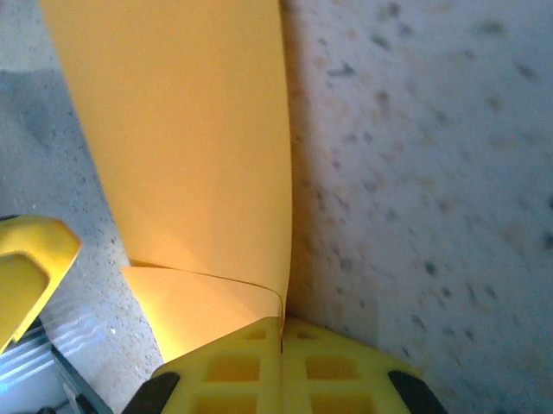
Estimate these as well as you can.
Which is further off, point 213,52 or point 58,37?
point 58,37
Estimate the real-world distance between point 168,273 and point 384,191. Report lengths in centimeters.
~9.9 cm
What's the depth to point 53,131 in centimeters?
~19.4 cm
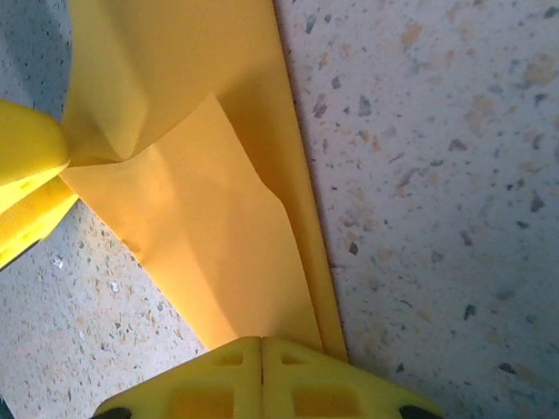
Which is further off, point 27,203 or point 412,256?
point 27,203
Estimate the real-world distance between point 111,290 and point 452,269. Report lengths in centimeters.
~12.2 cm
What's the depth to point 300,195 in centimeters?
~8.7 cm
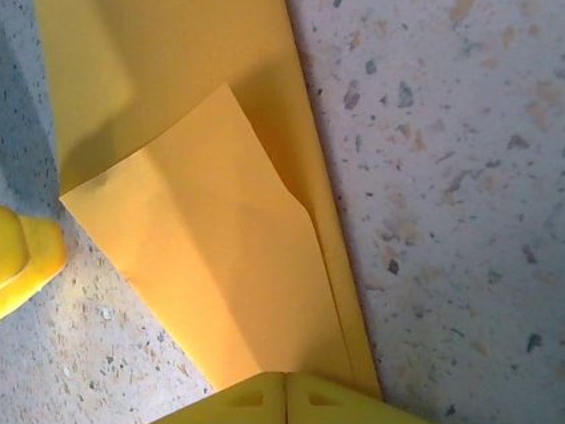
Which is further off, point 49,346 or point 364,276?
point 49,346
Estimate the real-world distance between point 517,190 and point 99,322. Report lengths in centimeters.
~12.8 cm
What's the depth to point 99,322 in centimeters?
~15.5 cm
